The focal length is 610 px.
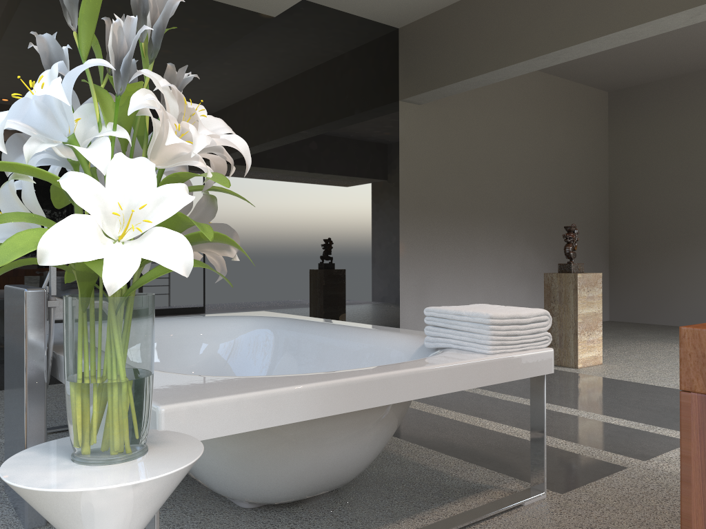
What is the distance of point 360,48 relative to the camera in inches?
217

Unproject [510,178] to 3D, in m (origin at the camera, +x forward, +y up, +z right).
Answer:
(6.79, 0.89, 1.75)

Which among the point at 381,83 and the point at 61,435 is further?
the point at 381,83

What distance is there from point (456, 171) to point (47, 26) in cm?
386

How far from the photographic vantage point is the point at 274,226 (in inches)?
195

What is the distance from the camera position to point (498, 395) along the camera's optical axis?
3608 mm

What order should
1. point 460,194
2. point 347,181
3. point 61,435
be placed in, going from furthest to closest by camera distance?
point 460,194, point 347,181, point 61,435

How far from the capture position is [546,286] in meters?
4.67

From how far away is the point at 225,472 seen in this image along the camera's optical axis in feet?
5.87

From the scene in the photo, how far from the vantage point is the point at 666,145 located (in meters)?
7.42

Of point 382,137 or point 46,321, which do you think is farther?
point 382,137

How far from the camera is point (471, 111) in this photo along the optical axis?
21.0 feet

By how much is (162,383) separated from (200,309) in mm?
3192

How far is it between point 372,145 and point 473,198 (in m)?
1.43

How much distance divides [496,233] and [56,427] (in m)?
4.90

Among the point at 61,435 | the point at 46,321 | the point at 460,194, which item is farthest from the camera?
the point at 460,194

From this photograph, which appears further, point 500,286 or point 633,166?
point 633,166

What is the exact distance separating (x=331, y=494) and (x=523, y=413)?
1.45 m

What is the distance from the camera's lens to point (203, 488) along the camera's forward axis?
2143 millimetres

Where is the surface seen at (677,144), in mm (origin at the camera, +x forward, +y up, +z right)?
(7315, 1358, 3881)

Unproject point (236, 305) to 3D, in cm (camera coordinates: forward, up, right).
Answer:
(475, -37, -91)

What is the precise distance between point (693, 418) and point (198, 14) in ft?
15.1

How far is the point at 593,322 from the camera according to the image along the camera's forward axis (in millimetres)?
4581
